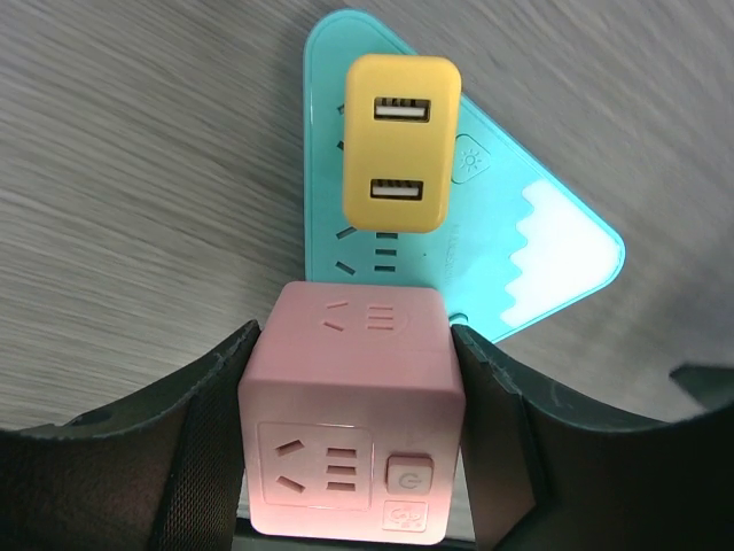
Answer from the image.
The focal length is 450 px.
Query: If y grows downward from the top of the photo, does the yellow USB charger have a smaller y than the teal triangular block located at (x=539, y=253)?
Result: yes
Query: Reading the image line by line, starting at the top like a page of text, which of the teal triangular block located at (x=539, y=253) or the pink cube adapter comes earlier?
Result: the teal triangular block
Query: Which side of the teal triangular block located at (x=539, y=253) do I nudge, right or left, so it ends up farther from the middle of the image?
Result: left
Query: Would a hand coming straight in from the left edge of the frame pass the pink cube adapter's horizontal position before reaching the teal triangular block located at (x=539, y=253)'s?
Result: yes
